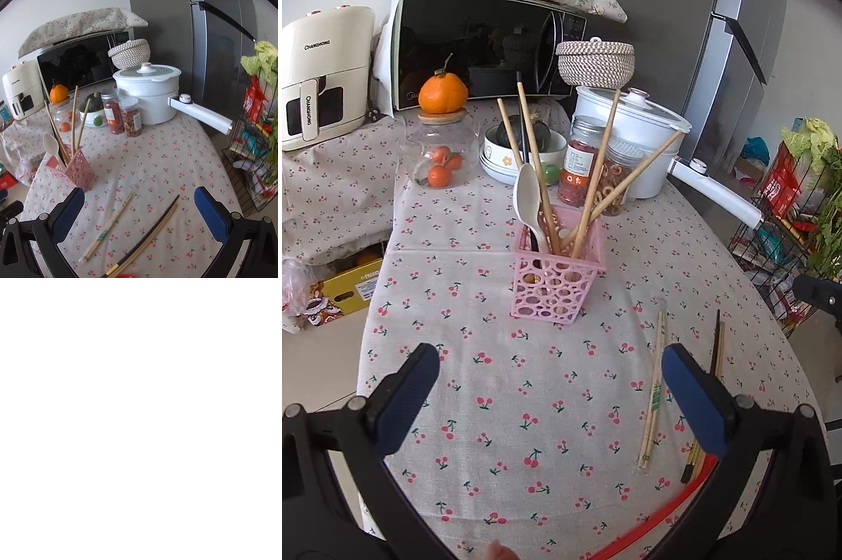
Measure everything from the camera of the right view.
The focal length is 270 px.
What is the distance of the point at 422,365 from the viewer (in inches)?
3.46

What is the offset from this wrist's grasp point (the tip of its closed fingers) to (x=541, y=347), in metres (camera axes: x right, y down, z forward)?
(-0.014, 0.037, 0.129)

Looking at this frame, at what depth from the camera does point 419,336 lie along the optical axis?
236 mm

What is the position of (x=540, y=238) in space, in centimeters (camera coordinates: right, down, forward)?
(-1.9, -3.6, 23.0)

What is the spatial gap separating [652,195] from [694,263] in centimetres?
16.8

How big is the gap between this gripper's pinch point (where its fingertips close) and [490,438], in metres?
0.13

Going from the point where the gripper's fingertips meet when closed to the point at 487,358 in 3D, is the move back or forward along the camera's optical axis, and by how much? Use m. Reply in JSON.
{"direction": "forward", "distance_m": 0.108}

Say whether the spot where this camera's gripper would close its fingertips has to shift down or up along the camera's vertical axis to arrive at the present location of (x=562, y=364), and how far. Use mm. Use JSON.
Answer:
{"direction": "down", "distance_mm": 52}

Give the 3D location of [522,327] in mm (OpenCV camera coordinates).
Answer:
(-41, 49, 272)

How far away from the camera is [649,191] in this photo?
1.548 feet

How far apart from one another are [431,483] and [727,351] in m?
0.36

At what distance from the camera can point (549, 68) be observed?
486mm

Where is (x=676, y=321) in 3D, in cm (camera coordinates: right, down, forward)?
(14.8, 5.4, 31.8)

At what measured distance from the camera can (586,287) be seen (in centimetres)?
23.6

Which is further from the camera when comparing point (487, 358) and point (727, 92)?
point (727, 92)

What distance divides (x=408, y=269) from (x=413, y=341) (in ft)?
0.32

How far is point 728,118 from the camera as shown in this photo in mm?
625

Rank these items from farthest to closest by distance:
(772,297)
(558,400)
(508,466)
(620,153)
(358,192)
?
(772,297) > (358,192) > (620,153) > (558,400) > (508,466)

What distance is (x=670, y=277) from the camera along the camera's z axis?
370 millimetres

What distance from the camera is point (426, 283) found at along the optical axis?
27.4 cm

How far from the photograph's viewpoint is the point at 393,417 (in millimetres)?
63

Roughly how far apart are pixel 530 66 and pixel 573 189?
1.173 feet

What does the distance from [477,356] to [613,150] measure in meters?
0.33

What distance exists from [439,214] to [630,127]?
0.33m

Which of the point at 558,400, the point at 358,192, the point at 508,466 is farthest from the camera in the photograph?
the point at 358,192

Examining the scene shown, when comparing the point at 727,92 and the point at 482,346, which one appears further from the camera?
the point at 727,92

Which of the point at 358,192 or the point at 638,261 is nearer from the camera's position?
the point at 638,261
